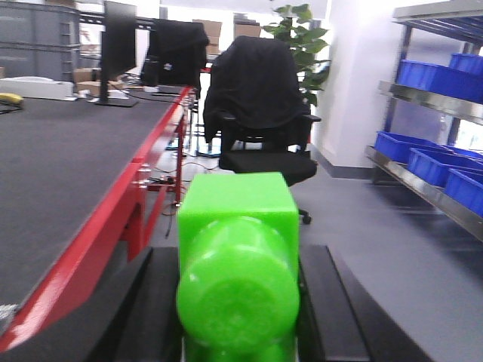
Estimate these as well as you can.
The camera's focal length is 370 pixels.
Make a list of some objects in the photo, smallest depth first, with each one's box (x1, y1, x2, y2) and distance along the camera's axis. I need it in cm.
- black monitor: [96, 1, 137, 107], 163.5 cm
- cardboard box: [76, 81, 123, 97], 193.9 cm
- gray plastic crate: [0, 0, 80, 46], 204.6 cm
- gray plastic crate: [0, 42, 80, 81], 214.6 cm
- blue plastic bin: [408, 149, 483, 187], 225.7 cm
- blue plastic bin: [397, 60, 483, 103], 227.7 cm
- black jacket: [203, 36, 309, 142], 228.4 cm
- black office chair: [204, 36, 320, 186], 228.8 cm
- blue plastic bin: [449, 54, 483, 76], 252.5 cm
- blue plastic bin: [374, 131, 451, 164], 259.3 cm

